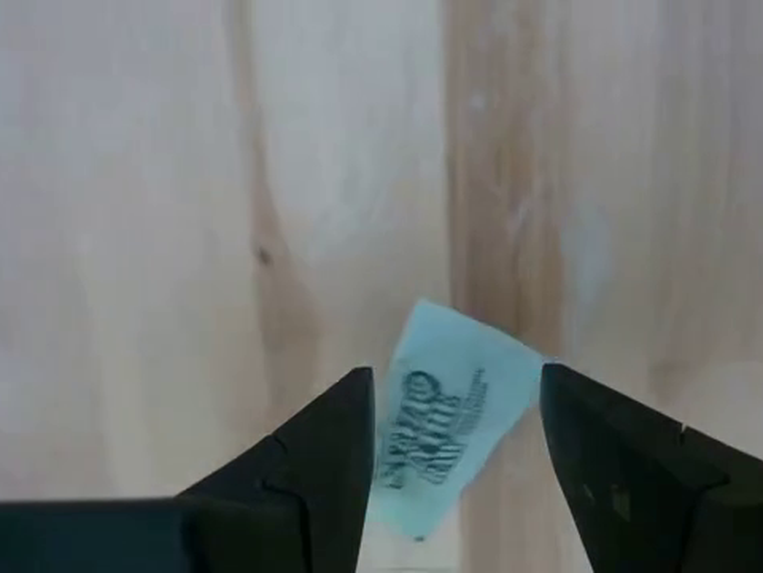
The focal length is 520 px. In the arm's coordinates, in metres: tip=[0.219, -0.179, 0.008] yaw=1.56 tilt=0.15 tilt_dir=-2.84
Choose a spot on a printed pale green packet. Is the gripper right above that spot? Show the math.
Printed pale green packet: at (463, 371)
Spot straight below the gripper: (453, 373)
Offset right in the image ~ 0.002 m
Offset up in the image ~ 0.000 m
Image right, in the arm's axes = (cos(yaw), sin(yaw)) = (cos(1.56), sin(1.56)) = (0.011, 1.000)
Image up, in the arm's axes = (-sin(yaw), cos(yaw)) = (-1.000, 0.011)
Move = offset right * image right + offset up * image up = 0.002 * (0.011, 1.000) + 0.000 * (-1.000, 0.011) = (0.000, 0.002) m
Goal = tip + move = (0.219, -0.179) + (0.000, 0.002) = (0.219, -0.177) m
Length of the move = sqrt(0.000**2 + 0.002**2) = 0.002 m
Lined up (within 0.02 m)? 0.002 < 0.02, so yes
